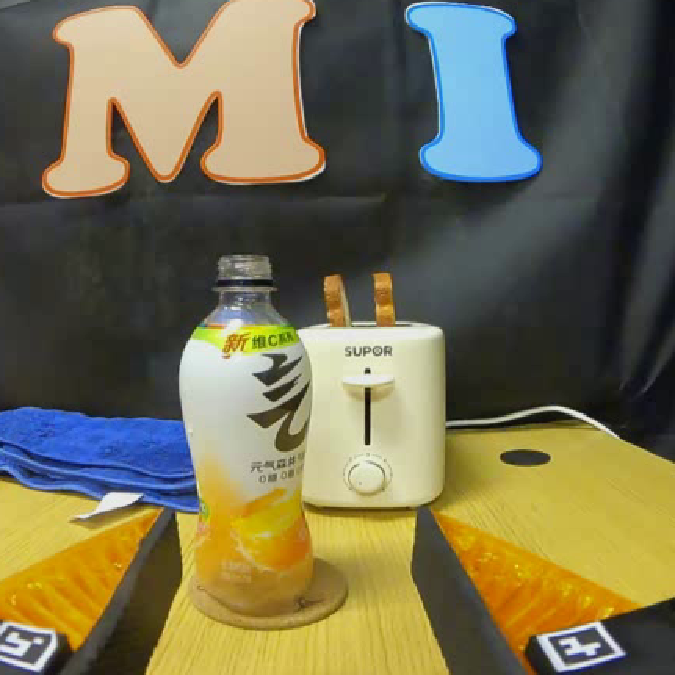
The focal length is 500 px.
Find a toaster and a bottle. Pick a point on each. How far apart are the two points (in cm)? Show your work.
Toaster: pixel (378, 362), depth: about 37.9 cm
Bottle: pixel (246, 373), depth: about 21.8 cm
Offset in the image plane: about 8.3 cm
Depth offset = 37.9 - 21.8 = 16.1 cm
Straight-line distance = sqrt(offset in the image plane^2 + depth offset^2) = sqrt(8.3^2 + 16.1^2) = 18.1 cm
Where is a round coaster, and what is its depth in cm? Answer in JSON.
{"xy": [323, 597], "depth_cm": 25.0}
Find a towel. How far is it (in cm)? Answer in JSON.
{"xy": [64, 451], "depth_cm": 46.1}
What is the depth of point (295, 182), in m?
0.673
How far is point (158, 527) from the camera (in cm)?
12.9
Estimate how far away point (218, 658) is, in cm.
19.2
